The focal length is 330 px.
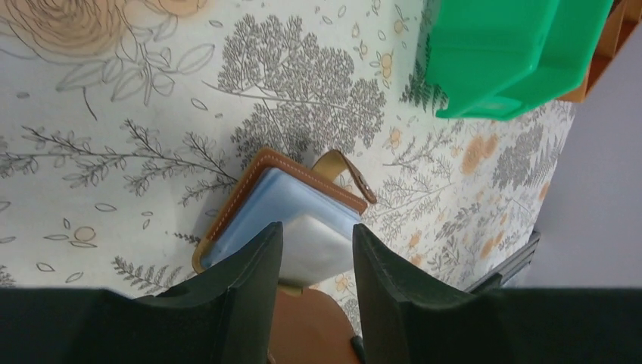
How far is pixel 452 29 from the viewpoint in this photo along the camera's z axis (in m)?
0.230

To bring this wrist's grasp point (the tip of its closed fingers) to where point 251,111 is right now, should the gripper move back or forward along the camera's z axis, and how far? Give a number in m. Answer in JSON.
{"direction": "forward", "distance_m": 0.025}

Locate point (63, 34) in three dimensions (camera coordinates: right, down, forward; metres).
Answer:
(-0.094, -0.054, 0.116)

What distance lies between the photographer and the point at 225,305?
6.2cm

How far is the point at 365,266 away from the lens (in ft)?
0.328

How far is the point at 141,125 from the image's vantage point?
0.142m

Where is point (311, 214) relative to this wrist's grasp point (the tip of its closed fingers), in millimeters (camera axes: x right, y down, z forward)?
(-4, -3, 26)

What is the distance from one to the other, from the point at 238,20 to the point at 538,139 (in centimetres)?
50.9

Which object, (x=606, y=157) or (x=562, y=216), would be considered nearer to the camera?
(x=606, y=157)

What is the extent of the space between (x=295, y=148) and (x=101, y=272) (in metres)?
0.119

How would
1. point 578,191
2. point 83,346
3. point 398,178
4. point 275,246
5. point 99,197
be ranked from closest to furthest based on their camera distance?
point 83,346 → point 275,246 → point 99,197 → point 398,178 → point 578,191

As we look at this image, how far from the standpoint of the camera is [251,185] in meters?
0.167

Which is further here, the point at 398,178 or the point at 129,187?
the point at 398,178

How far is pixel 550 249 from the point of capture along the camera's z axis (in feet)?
2.356

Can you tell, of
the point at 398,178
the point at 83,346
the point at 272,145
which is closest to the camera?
the point at 83,346

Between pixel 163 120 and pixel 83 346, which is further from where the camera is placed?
pixel 163 120

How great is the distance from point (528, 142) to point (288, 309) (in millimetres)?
453

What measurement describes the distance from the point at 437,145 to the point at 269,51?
0.201m

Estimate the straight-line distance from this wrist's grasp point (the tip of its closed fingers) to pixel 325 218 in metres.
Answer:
0.033

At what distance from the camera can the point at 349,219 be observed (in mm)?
197

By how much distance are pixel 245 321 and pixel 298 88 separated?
14.4 centimetres

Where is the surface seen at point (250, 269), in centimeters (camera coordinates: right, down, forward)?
(-2.0, 2.3, 8.8)

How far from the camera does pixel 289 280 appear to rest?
0.196 meters

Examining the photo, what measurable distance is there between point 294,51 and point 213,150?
70mm

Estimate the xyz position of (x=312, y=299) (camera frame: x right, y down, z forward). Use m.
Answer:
(-0.007, 0.074, 0.212)

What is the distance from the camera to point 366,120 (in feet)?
0.769

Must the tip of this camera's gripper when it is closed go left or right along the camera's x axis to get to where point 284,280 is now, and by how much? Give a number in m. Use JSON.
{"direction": "left", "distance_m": 0.021}
